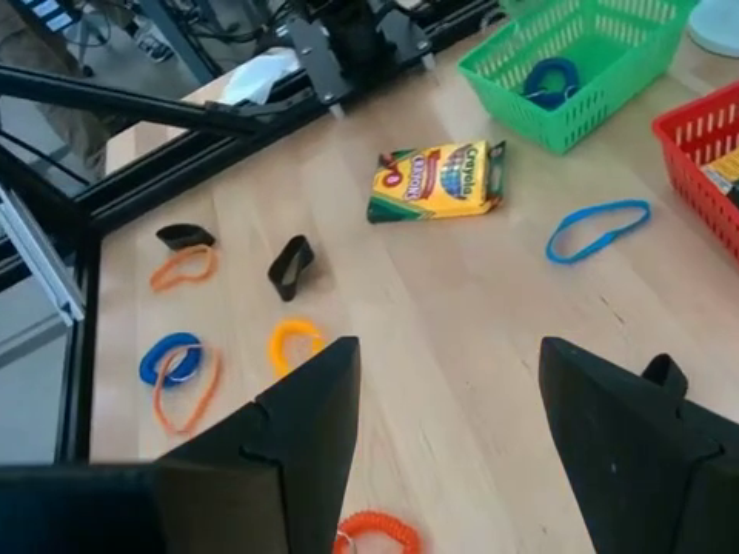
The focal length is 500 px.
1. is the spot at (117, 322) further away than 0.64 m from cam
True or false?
False
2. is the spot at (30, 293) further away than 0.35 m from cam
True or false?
True
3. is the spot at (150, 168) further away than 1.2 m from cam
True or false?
False
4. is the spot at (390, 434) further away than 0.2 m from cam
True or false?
True
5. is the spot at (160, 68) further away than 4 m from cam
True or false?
False
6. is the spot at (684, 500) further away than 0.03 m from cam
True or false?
True
